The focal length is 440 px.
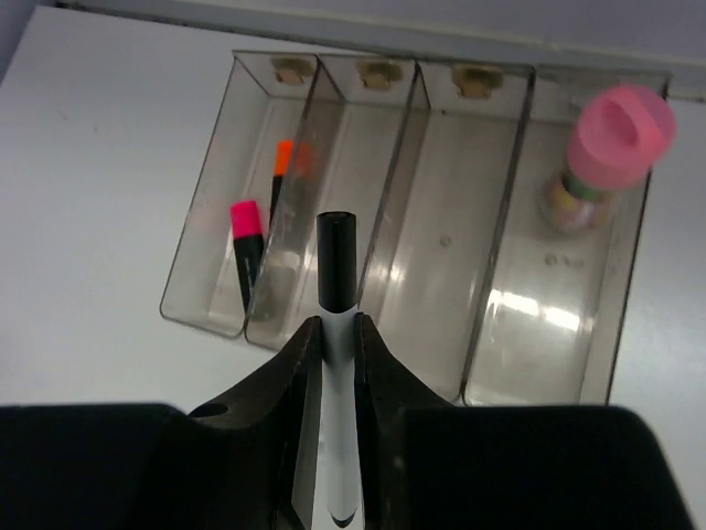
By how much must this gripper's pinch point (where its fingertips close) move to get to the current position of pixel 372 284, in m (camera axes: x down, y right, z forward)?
(-0.007, 0.018, 0.187)

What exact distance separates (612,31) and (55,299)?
0.560m

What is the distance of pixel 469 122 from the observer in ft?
1.185

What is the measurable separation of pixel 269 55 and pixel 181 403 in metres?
0.307

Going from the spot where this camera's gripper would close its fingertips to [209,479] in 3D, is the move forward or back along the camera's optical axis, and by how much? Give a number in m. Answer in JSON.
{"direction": "back", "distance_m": 0.105}

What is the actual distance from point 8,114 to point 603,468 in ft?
2.258

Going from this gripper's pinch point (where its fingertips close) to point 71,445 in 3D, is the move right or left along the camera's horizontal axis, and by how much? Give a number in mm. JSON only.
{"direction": "left", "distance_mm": 16}

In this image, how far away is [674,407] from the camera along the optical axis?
0.925 feet

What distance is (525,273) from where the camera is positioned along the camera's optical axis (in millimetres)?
325

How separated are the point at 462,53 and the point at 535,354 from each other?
0.267 m

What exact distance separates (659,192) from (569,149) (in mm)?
130

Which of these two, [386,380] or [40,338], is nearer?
[386,380]

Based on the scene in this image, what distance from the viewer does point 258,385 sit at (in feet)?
0.285

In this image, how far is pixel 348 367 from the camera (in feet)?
0.476

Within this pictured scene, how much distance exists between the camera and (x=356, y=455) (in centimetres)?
16.1

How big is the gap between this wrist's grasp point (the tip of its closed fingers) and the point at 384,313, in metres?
0.200

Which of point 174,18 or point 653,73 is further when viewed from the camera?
point 174,18

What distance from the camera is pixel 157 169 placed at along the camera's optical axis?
1.451 feet

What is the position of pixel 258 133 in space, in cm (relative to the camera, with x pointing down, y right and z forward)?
(-12.9, -9.2, 41.6)

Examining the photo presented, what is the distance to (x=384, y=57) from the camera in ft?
1.105

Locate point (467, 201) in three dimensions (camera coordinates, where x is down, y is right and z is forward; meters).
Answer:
(-0.053, 0.089, 0.348)

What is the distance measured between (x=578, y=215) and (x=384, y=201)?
0.417 feet

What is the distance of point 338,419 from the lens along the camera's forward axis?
153 millimetres

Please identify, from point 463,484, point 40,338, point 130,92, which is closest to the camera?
point 463,484

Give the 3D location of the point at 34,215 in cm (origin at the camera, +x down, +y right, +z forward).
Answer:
(-5.8, -35.4, 47.6)

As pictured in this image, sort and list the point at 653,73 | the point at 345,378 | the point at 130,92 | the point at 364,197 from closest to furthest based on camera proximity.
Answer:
1. the point at 345,378
2. the point at 653,73
3. the point at 364,197
4. the point at 130,92

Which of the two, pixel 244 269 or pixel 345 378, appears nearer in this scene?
pixel 345 378
